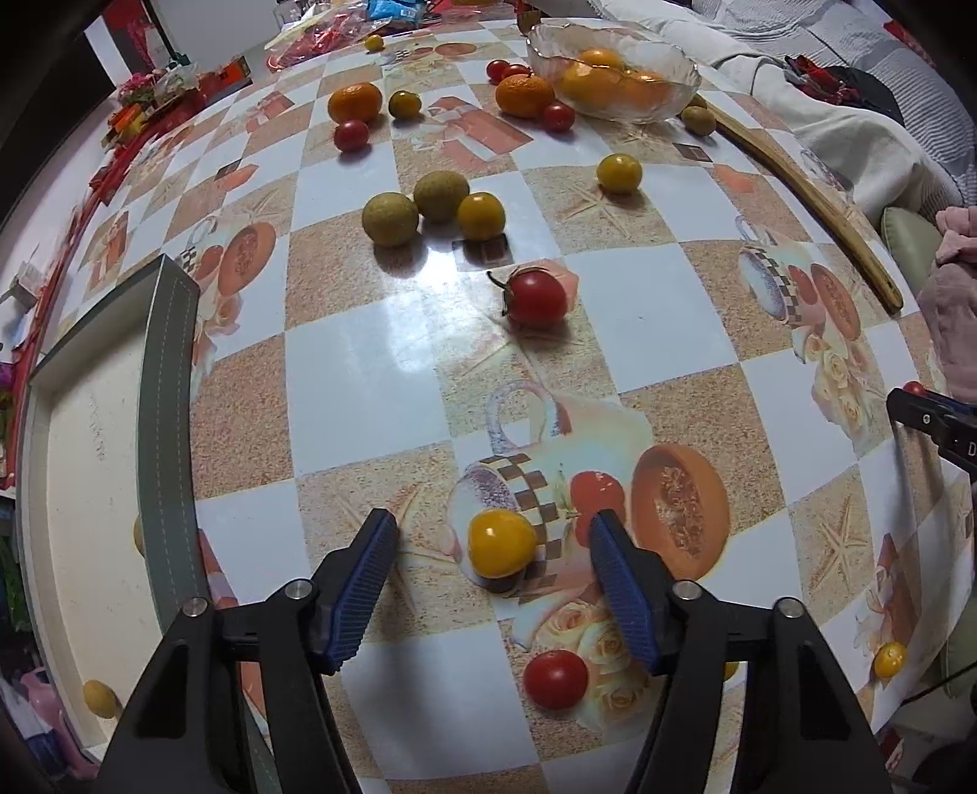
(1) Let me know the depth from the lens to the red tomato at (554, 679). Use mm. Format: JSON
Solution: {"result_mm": 95}
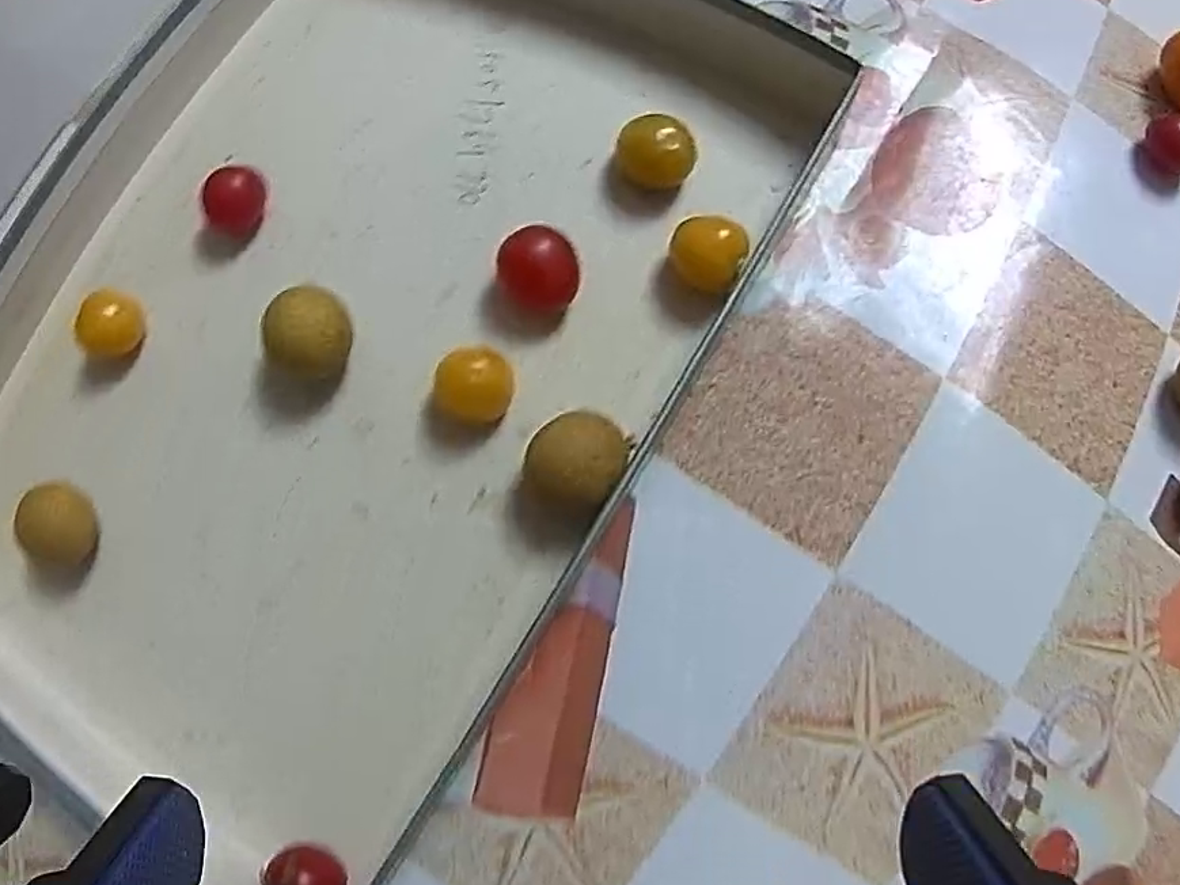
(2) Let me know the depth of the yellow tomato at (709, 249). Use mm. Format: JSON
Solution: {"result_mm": 210}
